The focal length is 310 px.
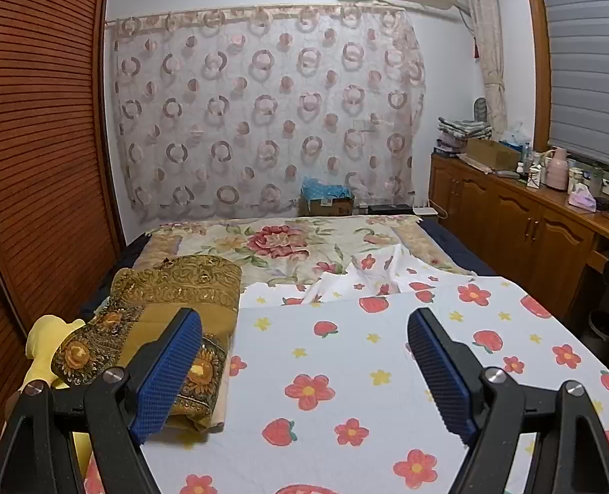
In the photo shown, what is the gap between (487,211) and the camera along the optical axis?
1.624 meters

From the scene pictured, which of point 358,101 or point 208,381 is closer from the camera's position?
point 208,381

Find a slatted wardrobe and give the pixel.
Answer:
[12,149]

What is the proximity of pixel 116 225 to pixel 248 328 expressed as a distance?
1.086 meters

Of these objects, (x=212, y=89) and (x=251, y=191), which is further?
(x=251, y=191)

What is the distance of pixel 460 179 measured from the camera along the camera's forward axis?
186.6 cm

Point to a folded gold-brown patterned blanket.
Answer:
(172, 314)

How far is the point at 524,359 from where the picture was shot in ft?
1.068

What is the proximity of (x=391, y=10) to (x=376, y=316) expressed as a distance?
2.199 meters

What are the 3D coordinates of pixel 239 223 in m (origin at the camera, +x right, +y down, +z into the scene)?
(-0.323, -0.117, 1.514)

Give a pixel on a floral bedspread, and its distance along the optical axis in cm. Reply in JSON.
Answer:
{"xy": [292, 249], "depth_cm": 126.2}

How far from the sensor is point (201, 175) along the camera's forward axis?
2028 mm

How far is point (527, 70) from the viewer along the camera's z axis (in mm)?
1367

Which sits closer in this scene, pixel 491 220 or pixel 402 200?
pixel 491 220

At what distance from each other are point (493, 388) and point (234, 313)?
377 mm

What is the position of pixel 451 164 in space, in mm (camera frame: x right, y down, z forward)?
(1038, -572, 1941)

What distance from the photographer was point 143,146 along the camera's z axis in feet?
6.103

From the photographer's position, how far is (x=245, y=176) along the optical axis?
207.7 centimetres

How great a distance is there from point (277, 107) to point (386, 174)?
3.025 feet

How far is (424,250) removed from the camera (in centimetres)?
125.3

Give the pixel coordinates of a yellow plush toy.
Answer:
[47, 349]
